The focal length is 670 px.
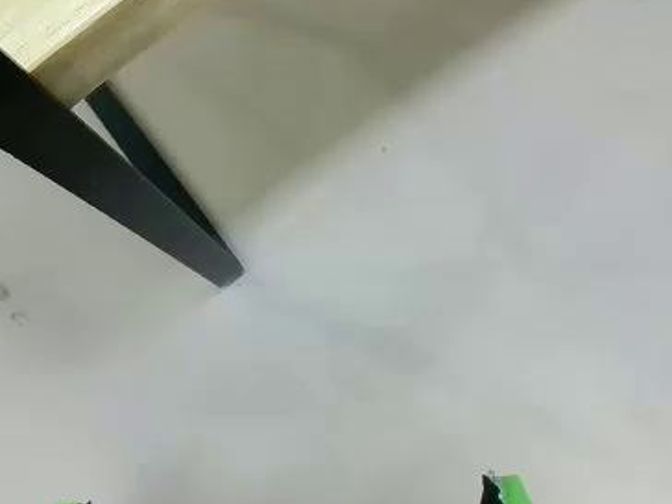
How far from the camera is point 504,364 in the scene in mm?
234

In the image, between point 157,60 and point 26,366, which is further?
point 157,60

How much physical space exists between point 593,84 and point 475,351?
118 millimetres

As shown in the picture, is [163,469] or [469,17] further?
[469,17]

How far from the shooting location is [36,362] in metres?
0.238

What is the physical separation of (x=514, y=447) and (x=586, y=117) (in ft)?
0.423

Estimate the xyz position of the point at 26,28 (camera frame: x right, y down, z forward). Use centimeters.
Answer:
(-4.3, -3.3, 8.6)

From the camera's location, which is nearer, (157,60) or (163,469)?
(163,469)

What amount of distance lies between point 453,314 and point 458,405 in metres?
0.032

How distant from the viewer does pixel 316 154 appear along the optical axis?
25.0 cm

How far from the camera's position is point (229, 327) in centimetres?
23.8

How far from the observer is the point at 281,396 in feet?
0.766

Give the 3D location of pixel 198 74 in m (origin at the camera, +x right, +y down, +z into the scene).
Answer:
(-0.053, -0.071, 0.258)

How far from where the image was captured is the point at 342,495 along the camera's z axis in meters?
0.226

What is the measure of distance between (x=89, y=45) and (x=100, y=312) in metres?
0.169

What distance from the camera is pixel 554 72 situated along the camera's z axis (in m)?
0.254

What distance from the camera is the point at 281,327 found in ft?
0.781

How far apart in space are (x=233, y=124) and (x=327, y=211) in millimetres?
50

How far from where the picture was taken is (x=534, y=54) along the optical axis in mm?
256

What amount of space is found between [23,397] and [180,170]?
10.8 centimetres

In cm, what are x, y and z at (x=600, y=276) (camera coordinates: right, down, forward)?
(10.0, 0.7, 23.9)
